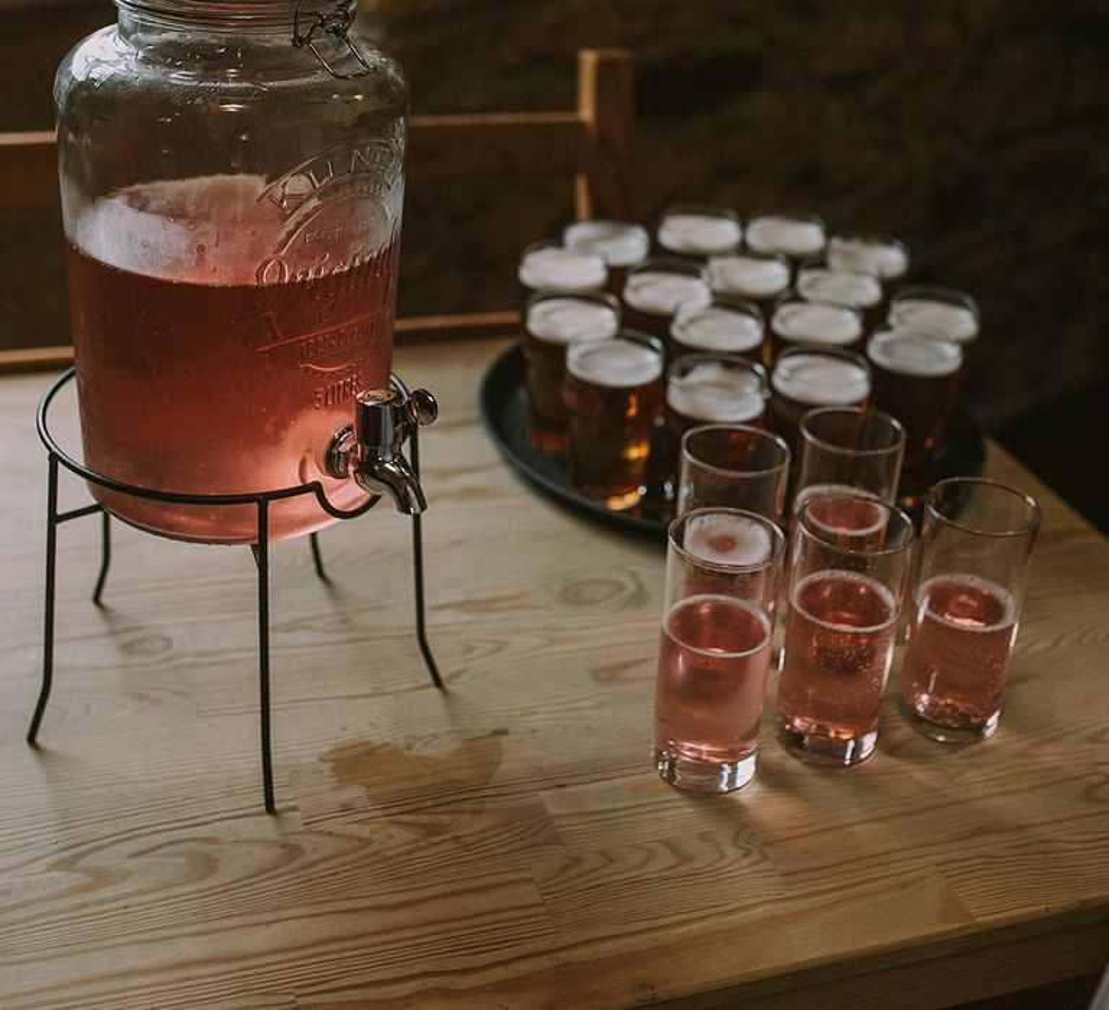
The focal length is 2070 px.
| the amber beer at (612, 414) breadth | 0.06 m |
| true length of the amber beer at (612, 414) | 0.11 m |
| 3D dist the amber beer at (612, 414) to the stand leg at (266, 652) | 0.37 m |
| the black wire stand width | 0.19 m |
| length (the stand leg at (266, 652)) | 0.15 m |
